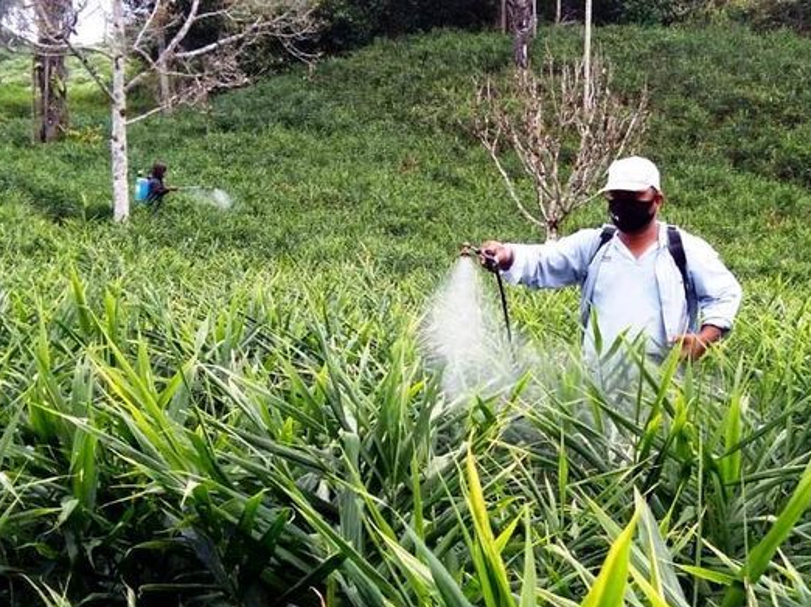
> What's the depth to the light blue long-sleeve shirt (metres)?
About 4.11 m
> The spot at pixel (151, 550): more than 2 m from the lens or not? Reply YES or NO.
YES
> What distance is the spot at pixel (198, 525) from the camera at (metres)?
About 2.48 m
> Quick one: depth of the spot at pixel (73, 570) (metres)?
About 2.55 m
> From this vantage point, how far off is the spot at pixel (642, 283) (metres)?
About 4.11 m
